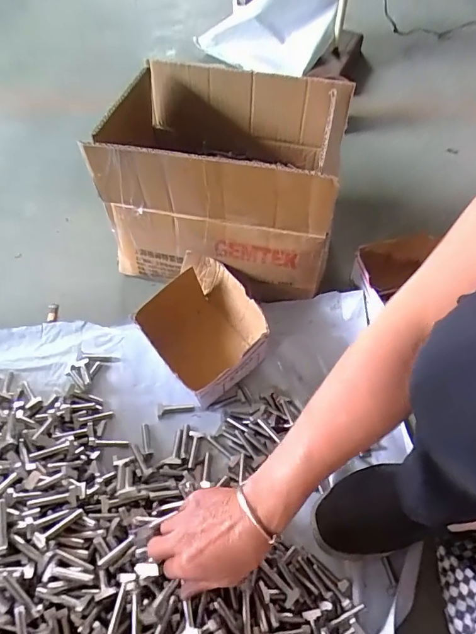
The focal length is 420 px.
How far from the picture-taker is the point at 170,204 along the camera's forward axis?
59.6 centimetres

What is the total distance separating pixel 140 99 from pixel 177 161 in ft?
0.61

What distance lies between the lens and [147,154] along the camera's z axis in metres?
0.51

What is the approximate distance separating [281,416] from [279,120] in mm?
467

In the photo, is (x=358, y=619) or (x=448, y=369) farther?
(x=358, y=619)

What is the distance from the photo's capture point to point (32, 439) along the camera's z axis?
544mm

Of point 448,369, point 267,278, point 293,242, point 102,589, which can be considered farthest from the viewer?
point 267,278

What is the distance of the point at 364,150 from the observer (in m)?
0.94

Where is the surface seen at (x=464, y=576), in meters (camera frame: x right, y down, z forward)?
(0.244, 0.280, 0.453)

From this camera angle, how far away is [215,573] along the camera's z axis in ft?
1.24

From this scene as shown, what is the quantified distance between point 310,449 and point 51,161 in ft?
3.24

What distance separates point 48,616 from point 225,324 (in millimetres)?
429

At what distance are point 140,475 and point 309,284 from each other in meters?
0.37

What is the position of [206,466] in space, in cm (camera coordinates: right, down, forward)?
(-4.1, 19.7, 55.5)

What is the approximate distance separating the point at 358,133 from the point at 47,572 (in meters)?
0.99

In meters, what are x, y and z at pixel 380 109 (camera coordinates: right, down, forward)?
(0.358, -0.521, 1.057)

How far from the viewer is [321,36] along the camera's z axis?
1.08 m

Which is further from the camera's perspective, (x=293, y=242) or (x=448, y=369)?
(x=293, y=242)

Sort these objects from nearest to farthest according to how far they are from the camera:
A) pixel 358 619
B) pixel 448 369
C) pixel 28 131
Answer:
pixel 448 369 → pixel 358 619 → pixel 28 131

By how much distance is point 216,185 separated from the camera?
53.8 centimetres

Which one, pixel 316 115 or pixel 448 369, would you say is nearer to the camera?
pixel 448 369

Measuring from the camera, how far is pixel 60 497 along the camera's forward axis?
0.48m

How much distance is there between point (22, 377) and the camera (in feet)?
2.12
